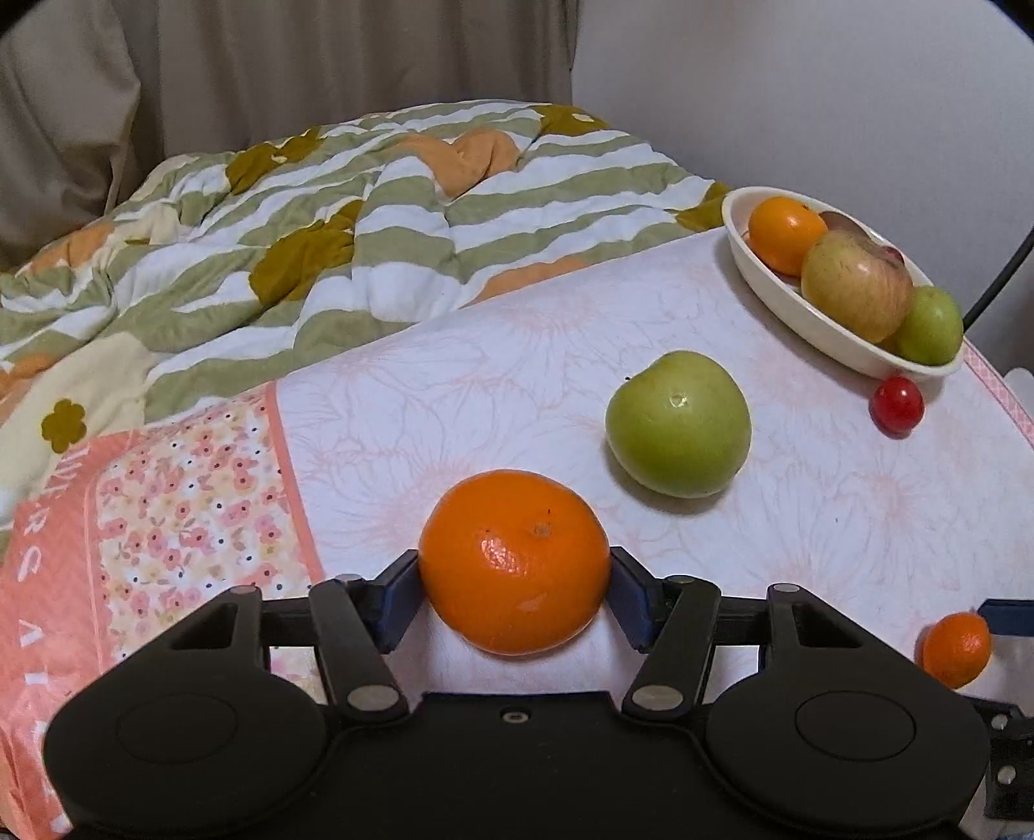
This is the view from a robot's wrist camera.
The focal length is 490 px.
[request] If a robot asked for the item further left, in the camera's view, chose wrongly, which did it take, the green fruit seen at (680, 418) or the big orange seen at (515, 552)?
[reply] The green fruit.
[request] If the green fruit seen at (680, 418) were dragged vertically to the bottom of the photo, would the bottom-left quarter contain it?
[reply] No.
